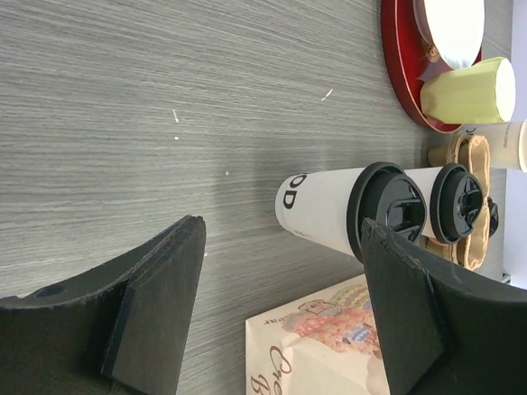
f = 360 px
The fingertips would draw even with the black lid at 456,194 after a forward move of 13.8 cm.
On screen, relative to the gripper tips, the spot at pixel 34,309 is lower.
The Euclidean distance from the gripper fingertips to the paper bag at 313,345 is 17.9 cm.
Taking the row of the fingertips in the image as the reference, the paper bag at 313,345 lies below it.
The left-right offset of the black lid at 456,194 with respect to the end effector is 17.5 cm to the right.
